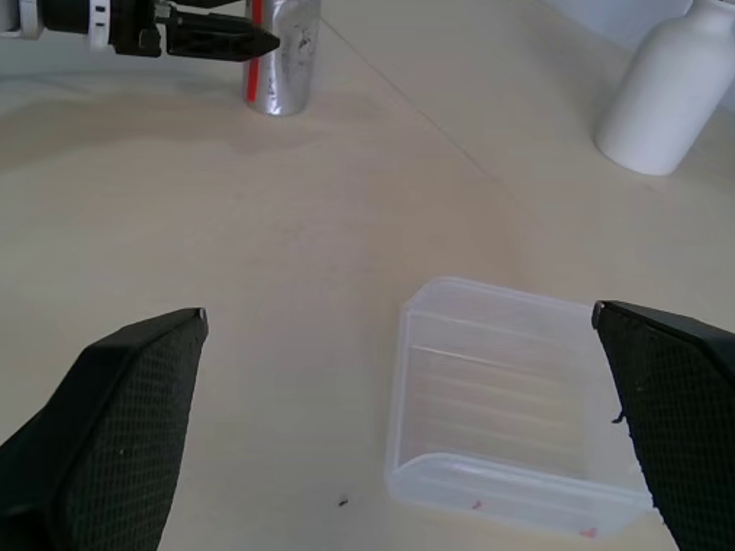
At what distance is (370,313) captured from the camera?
0.318m

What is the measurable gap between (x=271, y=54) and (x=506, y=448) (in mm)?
305

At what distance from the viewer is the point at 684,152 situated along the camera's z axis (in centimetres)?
49.7

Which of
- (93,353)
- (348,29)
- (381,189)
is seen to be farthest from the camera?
(348,29)

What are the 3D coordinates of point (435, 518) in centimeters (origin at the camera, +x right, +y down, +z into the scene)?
(2.8, 10.1, 24.0)

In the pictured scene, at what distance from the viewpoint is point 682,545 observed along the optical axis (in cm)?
7.8

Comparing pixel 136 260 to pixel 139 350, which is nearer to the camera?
pixel 139 350

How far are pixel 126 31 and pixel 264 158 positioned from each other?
11.7 cm

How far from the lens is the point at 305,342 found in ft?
0.969

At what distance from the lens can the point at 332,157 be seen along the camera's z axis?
16.75 inches

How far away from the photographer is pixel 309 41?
0.413 m

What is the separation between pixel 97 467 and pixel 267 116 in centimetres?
41.6

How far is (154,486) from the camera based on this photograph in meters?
0.078

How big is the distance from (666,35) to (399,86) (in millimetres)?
223

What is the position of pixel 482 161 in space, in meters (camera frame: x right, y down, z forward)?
(0.092, -0.092, 0.463)

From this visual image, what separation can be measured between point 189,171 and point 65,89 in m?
0.130

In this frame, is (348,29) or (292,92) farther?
(348,29)

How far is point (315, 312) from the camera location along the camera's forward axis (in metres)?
0.311

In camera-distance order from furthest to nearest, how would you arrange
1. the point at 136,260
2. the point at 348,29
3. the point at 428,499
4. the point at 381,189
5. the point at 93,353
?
1. the point at 348,29
2. the point at 381,189
3. the point at 136,260
4. the point at 428,499
5. the point at 93,353

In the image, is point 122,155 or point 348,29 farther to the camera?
point 348,29

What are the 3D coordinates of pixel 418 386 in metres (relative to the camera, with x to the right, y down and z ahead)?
(0.025, 0.055, 0.287)

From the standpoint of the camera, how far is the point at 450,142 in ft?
1.558

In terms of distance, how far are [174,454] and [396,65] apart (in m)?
0.534
